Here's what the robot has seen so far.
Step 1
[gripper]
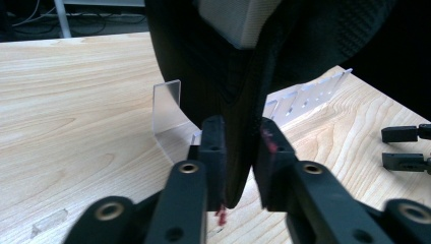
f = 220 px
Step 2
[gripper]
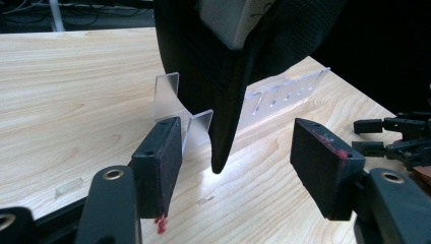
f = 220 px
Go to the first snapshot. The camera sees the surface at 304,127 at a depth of 31.5 centimetres.
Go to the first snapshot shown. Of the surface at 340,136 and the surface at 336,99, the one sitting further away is the surface at 336,99.
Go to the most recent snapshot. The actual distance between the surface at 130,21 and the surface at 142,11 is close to 25.1 centimetres.
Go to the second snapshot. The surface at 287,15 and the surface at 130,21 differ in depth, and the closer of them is the surface at 287,15.
